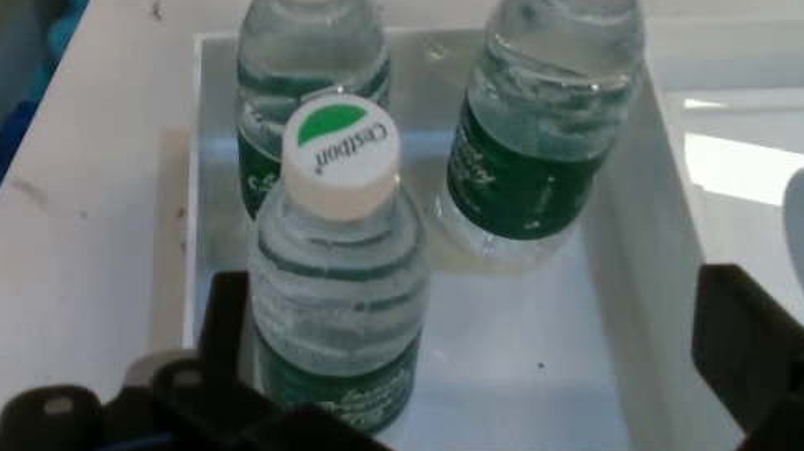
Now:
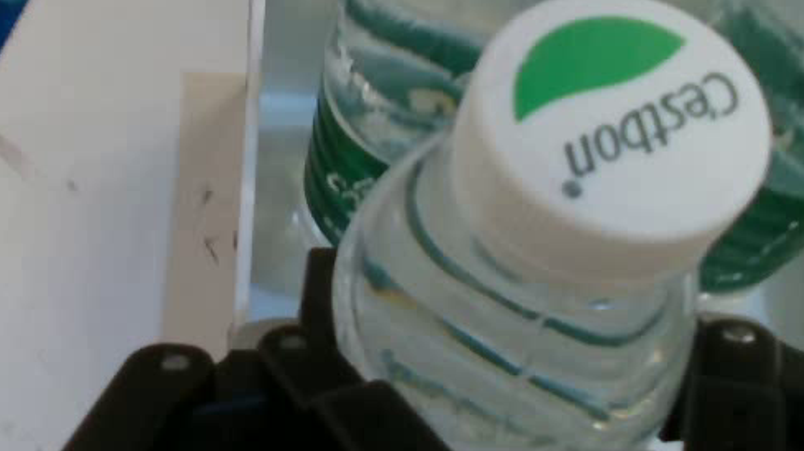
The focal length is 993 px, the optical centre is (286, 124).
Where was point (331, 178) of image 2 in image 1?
[251, 180]
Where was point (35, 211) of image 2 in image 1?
[58, 235]
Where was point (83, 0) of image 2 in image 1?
[85, 87]
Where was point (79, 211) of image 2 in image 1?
[89, 233]
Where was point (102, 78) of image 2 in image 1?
[101, 140]
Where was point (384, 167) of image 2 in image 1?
[275, 166]
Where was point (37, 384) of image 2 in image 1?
[65, 350]
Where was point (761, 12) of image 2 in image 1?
[495, 47]
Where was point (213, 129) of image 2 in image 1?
[182, 169]
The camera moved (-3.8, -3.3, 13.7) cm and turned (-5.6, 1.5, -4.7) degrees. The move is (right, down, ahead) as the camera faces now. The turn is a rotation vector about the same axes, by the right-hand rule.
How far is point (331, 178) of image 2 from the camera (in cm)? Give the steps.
Same point in image 1: (251, 180)
Lens distortion: small
Without the rotation = (251, 180) rotated by (5.6, -1.5, 4.7) degrees = (224, 79)
Parallax in x = 224 - 331 = -107 px
Pixels from centre = 224 - 286 = -62 px
Depth = (focal length * move right - pixels from centre * move ahead) / parallax = (993 * (-3.8) - (-62) * 13.7) / (-107) = (-3773.4 - (-849.4)) / (-107) = -2924 / (-107) = 27.3 cm
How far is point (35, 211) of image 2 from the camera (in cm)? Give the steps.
Same point in image 1: (58, 235)
Lens distortion: small
Without the rotation = (58, 235) rotated by (5.6, -1.5, 4.7) degrees = (27, 118)
Parallax in y = 118 - 211 = -93 px
Pixels from centre = 118 - 124 = -6 px
Depth = (focal length * move down - pixels from centre * move ahead) / parallax = (993 * (-3.3) - (-6) * 13.7) / (-93) = (-3276.9 - (-82.2)) / (-93) = -3194.7 / (-93) = 34.4 cm
